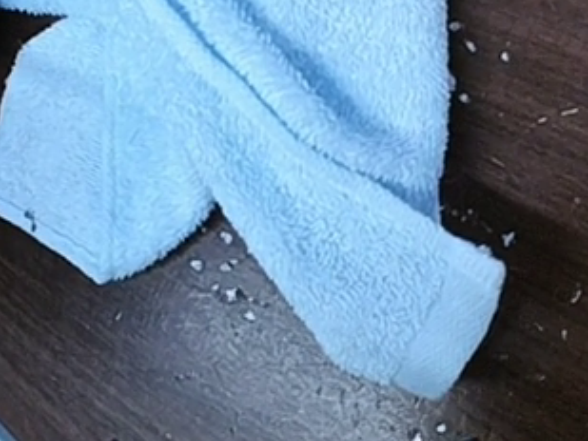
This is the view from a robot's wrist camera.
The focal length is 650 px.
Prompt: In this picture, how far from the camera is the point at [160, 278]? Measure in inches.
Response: 7.9 in.

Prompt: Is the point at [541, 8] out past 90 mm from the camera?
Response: Yes.

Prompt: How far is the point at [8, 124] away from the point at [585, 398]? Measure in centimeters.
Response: 20.8 cm.

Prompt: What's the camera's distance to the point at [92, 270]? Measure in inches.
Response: 8.1 in.

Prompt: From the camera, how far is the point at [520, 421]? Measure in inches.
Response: 6.0 in.

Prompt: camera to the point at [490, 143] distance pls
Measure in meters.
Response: 0.160 m.

